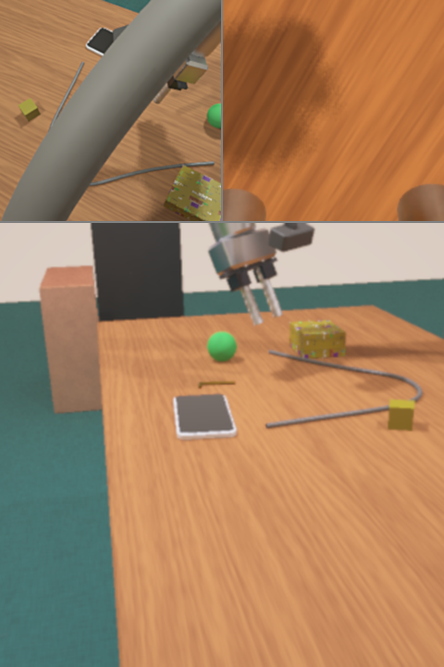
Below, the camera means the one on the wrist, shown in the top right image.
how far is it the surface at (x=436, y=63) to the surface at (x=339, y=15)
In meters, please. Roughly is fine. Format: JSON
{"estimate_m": 0.04}

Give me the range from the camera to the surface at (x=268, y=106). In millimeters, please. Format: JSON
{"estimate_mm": 204}

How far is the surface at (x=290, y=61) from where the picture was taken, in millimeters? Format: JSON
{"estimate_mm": 199}

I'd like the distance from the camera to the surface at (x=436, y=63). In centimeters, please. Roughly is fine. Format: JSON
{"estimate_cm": 19}

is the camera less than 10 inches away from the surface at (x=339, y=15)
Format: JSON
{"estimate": true}

